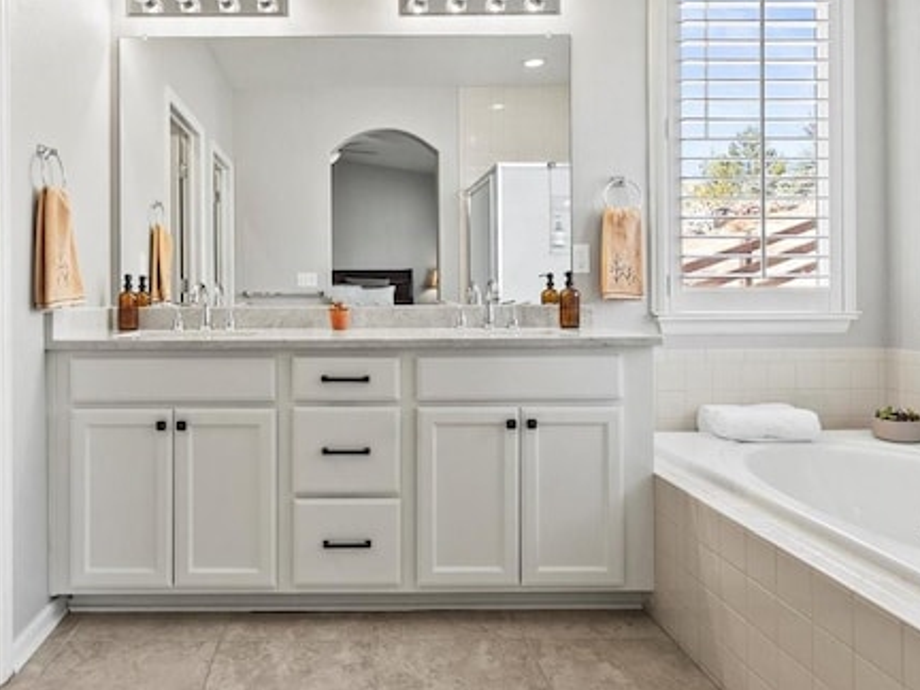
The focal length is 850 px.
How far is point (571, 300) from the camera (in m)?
3.191
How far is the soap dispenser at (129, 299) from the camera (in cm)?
317.4
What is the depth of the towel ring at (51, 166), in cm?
256.8
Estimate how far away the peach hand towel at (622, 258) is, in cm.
320.7
